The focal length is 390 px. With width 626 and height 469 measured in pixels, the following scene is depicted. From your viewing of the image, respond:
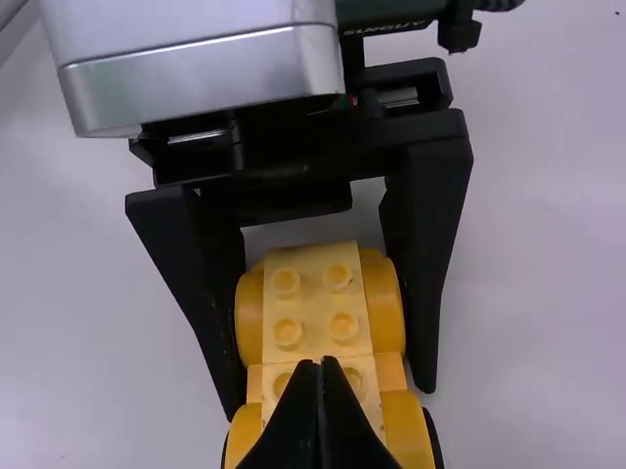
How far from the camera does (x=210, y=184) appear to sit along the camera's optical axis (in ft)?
0.402

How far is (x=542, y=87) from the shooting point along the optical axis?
8.73 inches

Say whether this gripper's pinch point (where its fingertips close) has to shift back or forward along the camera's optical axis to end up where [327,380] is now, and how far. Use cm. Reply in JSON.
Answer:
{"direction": "back", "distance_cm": 1.7}

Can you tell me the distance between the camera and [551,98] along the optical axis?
21.5cm

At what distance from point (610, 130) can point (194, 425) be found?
0.784ft

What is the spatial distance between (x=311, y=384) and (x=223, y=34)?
64mm

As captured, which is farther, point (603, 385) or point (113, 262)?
point (113, 262)

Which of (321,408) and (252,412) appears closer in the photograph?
(321,408)

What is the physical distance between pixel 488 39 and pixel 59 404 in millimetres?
315

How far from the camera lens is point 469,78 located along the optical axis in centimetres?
23.5

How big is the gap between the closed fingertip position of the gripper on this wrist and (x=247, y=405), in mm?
33

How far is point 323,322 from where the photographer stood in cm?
11.3

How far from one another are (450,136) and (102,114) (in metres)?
0.086

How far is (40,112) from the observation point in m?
0.279

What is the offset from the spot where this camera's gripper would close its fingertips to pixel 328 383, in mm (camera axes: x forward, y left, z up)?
(-18, -2, 6)

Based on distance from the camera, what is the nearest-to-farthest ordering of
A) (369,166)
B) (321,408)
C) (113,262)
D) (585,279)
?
(321,408) → (369,166) → (585,279) → (113,262)

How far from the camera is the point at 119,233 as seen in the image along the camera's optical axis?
0.199 m

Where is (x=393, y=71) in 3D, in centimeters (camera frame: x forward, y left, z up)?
(11.7, -2.4, 5.1)

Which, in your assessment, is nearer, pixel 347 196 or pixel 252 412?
pixel 252 412

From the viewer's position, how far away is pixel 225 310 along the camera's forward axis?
12.3 centimetres

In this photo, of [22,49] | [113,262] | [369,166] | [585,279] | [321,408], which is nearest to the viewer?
[321,408]

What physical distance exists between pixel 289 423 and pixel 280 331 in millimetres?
50

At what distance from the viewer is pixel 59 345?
0.165 metres

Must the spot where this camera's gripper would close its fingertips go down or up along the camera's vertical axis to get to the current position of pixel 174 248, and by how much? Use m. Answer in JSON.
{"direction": "up", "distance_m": 0.032}

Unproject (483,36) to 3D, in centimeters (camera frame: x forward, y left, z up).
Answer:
(25.9, -11.6, 13.8)

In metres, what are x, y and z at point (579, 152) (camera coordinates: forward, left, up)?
(0.189, -0.132, 0.043)

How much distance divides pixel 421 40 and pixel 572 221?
0.557ft
